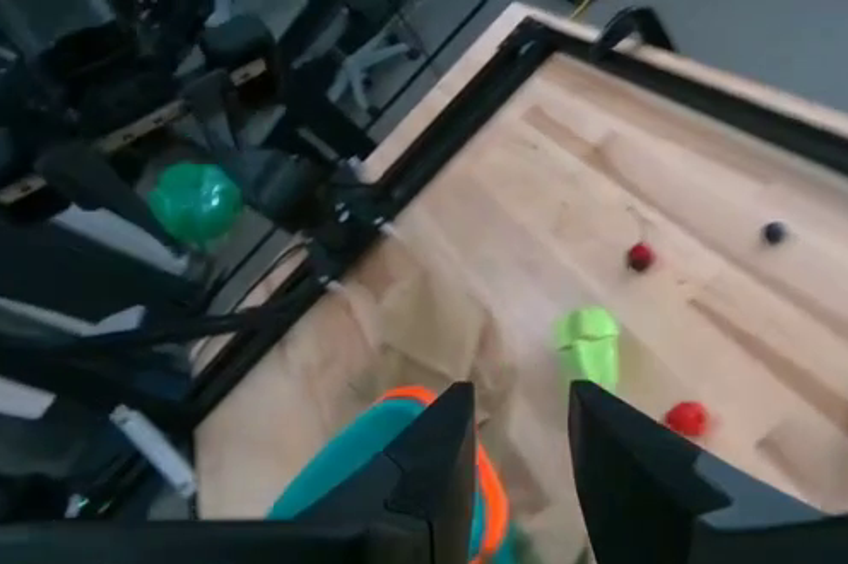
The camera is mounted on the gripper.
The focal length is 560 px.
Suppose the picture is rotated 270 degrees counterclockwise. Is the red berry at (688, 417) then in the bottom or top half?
bottom
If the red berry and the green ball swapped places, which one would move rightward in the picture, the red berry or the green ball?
the green ball
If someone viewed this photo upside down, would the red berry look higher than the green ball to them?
yes
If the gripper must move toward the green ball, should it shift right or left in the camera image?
left
